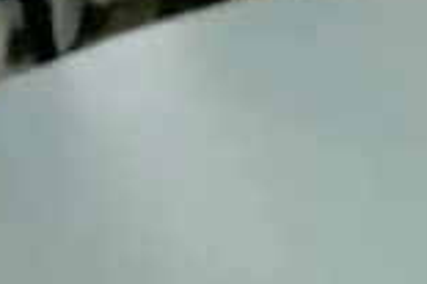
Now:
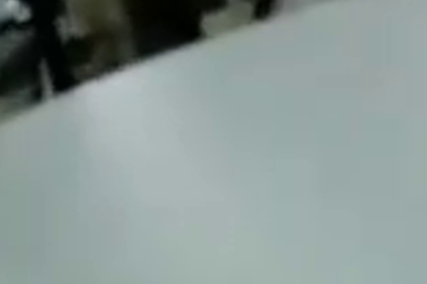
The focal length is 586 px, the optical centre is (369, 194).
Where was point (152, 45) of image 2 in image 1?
[175, 14]
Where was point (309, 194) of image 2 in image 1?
[270, 211]
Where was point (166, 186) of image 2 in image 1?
[113, 187]
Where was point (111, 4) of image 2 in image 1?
out of view
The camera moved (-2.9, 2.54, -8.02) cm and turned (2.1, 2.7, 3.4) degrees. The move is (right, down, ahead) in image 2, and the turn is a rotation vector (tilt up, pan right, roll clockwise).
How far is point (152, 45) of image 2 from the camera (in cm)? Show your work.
Match in image 1: (175, 14)
Lens distortion: too large to triangulate
Depth by eye ≈ 232.9 cm
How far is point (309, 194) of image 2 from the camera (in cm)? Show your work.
Match in image 1: (270, 211)
Lens distortion: small
With the camera's turn undone = (270, 211) rotated by (-2.1, -2.7, -3.4) degrees = (243, 240)
Disparity in x = 243 - 309 = -66 px
Pixels from centre = 243 - 369 = -126 px
Depth = (focal length × move right - pixels from centre × move ahead) / disparity = (586 × (-2.9) - (-126) × (-8.02)) / (-66) = (-1699.4 - 1010.52) / (-66) = -2709.92 / (-66) = 41.1 cm
